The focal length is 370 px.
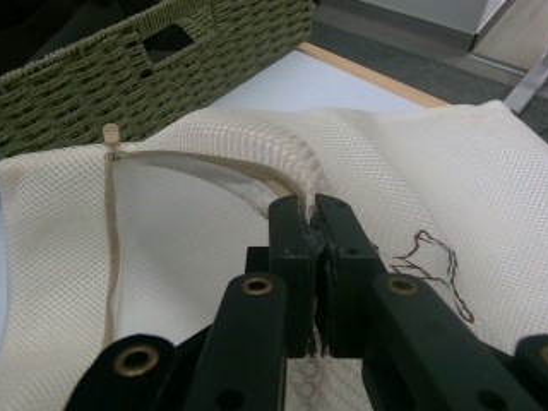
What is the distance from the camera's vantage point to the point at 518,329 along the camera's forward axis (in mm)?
249

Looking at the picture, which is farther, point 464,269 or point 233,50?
point 233,50

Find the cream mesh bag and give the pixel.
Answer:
[461, 197]

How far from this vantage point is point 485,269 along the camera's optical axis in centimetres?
27.5

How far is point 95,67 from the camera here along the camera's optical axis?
0.30m

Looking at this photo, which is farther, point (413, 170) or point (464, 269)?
point (413, 170)

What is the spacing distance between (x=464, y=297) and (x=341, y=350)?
8.96 inches

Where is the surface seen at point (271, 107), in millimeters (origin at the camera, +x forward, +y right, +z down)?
(409, -3, -108)

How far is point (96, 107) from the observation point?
32.2 cm

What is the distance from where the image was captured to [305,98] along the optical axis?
41.4 centimetres

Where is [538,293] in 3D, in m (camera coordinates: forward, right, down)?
(0.261, 0.187, 0.062)

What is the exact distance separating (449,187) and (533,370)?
29.3 cm

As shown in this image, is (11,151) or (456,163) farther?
(456,163)

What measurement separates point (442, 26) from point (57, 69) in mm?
1704

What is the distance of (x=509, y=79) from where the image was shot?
4.700ft

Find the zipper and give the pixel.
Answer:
(113, 213)

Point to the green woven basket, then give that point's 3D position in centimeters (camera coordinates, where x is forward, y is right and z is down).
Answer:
(125, 77), at (32.8, -13.1, -11.3)

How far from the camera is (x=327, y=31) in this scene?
5.499 feet

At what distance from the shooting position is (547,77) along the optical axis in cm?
141.9

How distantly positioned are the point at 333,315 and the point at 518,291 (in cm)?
24.8
